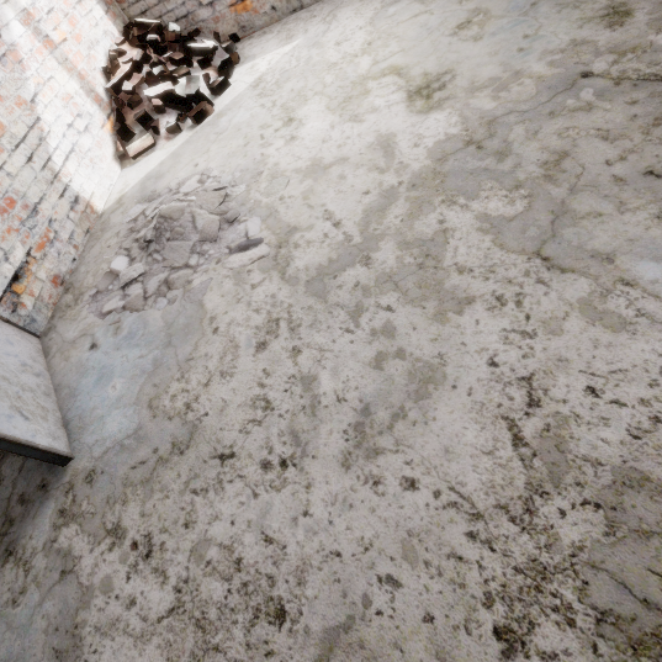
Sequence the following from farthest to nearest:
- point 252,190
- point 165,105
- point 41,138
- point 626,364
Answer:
point 165,105 → point 41,138 → point 252,190 → point 626,364

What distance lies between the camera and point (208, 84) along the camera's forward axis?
4.02m

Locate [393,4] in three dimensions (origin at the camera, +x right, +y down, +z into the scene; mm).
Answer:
(568, -2926, 3489)

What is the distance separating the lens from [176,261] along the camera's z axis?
262 cm

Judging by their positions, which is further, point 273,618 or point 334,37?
point 334,37

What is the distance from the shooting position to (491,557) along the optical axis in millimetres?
1166

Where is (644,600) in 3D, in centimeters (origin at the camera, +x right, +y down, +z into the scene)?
(81, 69, 99)

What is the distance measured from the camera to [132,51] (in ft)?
13.7

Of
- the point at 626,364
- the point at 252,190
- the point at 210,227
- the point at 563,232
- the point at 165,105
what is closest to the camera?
the point at 626,364

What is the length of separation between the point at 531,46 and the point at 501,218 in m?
1.46

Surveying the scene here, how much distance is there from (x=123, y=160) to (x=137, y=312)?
216 centimetres

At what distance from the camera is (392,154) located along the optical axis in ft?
7.74

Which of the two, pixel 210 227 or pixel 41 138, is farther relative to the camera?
pixel 41 138

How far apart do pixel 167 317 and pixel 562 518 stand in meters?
2.16

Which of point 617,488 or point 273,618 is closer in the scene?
point 617,488

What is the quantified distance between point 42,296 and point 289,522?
2552 mm

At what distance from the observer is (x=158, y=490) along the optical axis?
5.77ft

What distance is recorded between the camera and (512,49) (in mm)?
2452

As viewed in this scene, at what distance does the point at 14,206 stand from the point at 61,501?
2113mm

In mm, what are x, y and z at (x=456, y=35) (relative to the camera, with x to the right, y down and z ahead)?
(913, -2140, 2804)

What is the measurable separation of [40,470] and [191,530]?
1089 mm

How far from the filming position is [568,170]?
1.79 meters

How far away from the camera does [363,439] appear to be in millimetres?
1512
